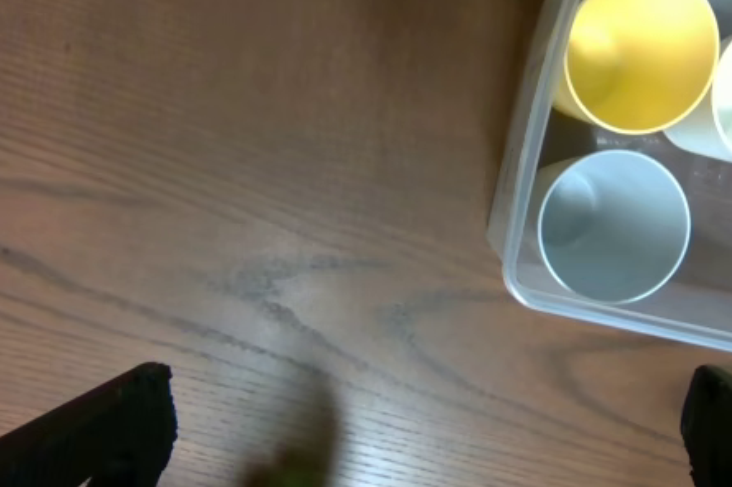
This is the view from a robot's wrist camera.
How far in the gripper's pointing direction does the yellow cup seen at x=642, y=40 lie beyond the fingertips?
about 23.5 cm
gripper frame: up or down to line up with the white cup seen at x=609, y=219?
down
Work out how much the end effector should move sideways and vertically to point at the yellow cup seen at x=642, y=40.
right: 12.3 cm; up: 2.4 cm
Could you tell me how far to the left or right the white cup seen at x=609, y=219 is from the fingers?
right: 11.4 cm
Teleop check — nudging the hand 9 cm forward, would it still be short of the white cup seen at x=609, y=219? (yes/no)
yes
